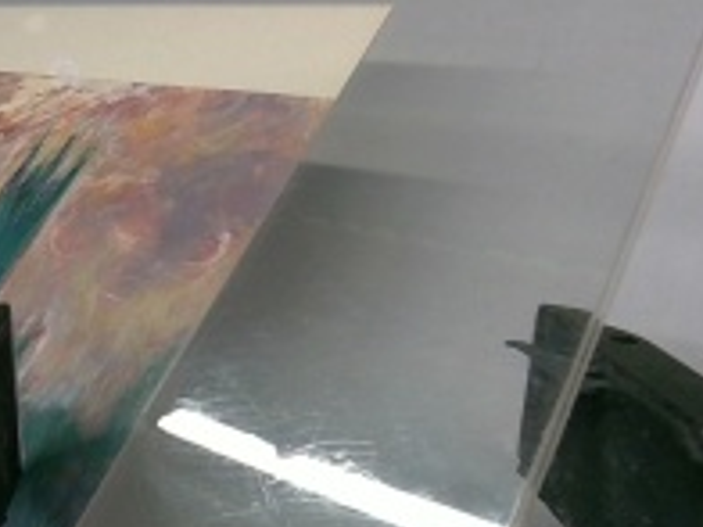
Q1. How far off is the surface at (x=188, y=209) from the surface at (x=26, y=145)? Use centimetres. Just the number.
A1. 5

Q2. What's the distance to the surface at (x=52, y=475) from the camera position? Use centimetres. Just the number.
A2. 8

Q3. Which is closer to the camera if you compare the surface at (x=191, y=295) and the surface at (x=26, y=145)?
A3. surface at (x=191, y=295)

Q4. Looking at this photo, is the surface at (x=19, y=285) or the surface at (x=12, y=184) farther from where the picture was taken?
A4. surface at (x=12, y=184)

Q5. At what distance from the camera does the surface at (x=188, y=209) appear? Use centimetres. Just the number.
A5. 11

